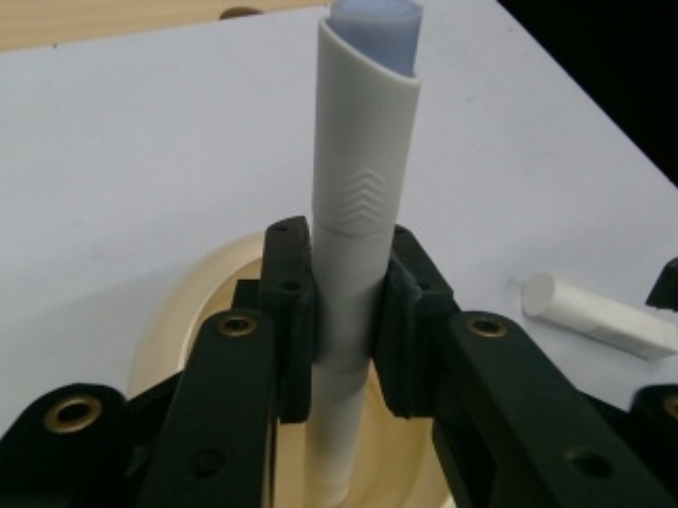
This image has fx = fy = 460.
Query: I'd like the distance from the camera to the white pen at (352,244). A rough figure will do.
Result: 8cm from the camera.
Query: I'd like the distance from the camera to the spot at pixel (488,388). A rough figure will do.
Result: 6cm from the camera.
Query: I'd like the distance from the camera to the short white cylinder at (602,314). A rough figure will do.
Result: 27cm from the camera.
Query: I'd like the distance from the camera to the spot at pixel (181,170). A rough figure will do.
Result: 24cm from the camera.
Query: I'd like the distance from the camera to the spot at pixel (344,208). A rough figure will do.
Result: 8cm from the camera.
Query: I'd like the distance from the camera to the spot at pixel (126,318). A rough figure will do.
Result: 20cm from the camera.
